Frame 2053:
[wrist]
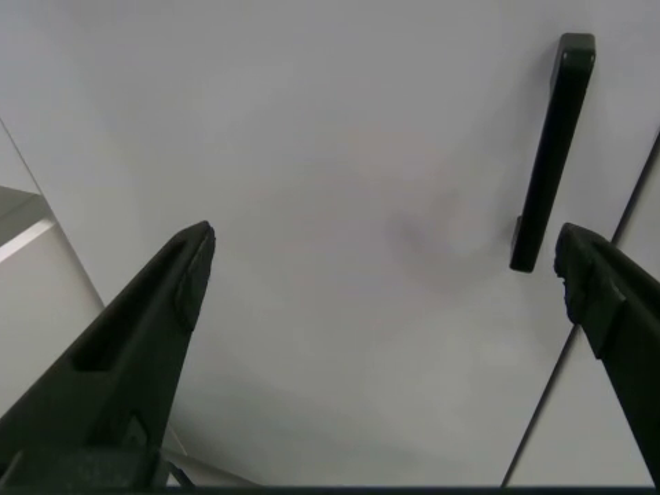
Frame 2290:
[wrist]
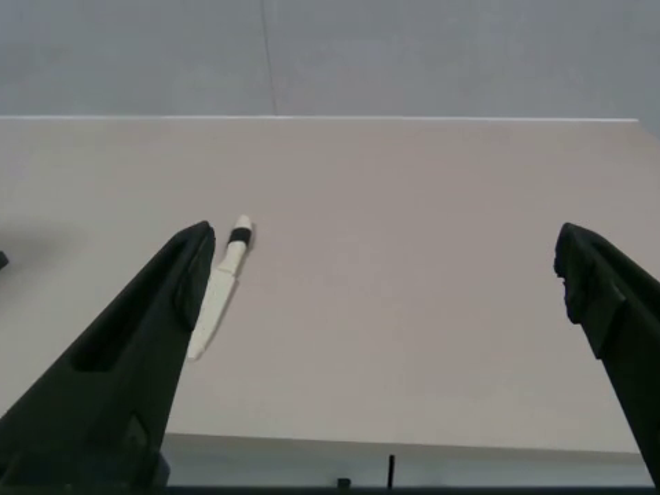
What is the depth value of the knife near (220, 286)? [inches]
16.2 inches
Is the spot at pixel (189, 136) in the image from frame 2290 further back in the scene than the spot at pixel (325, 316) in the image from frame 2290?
yes
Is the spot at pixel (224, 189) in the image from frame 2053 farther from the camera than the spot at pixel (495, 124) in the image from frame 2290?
no
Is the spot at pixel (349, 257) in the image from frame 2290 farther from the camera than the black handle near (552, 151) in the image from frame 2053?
yes
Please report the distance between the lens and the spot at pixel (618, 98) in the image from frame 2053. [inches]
6.4 inches
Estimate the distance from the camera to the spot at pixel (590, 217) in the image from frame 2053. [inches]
7.6 inches
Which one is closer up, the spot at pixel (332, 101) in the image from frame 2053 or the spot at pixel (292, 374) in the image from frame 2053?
the spot at pixel (332, 101) in the image from frame 2053
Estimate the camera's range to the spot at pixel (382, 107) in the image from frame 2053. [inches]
8.0 inches
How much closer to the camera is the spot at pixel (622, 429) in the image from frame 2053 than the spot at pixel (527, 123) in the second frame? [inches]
14.7 inches
